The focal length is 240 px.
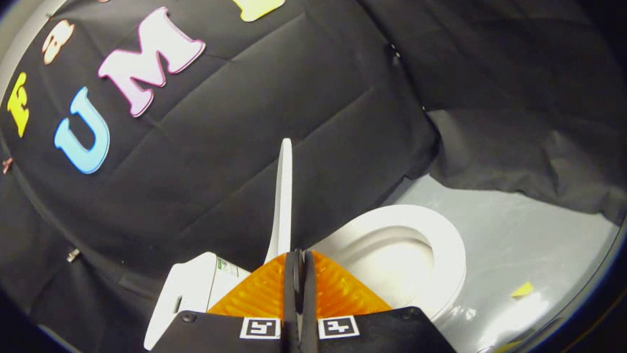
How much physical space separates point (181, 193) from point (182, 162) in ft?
0.410

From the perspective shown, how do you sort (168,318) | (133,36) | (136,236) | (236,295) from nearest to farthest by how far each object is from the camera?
(236,295) → (168,318) → (133,36) → (136,236)

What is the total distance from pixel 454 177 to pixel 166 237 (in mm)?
1185

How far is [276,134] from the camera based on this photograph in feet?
2.274

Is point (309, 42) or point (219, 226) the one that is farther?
point (219, 226)

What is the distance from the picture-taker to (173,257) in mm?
801

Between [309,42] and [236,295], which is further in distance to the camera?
[309,42]

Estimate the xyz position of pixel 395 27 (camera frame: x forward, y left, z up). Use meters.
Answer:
(0.608, -0.288, 0.568)

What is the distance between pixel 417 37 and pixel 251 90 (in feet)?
1.895

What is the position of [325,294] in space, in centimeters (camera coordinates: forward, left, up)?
(9.2, -0.6, -6.0)

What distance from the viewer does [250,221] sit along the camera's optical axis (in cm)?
78.6

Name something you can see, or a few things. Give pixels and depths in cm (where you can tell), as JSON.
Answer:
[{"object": "white cistern", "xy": [190, 296]}, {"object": "white seat ring", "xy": [445, 246]}, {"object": "toilet lid", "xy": [282, 199]}, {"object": "glossy grey floor", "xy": [539, 231]}, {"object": "dark cloth wall", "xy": [236, 131], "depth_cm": 66.4}, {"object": "small yellow scrap", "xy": [521, 289]}]

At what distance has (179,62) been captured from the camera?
1.795ft

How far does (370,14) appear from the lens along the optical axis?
61.1 centimetres

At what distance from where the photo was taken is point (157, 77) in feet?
1.796

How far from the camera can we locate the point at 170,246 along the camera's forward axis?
0.776 meters

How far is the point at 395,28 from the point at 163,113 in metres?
0.829

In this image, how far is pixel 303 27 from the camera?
58.6 centimetres
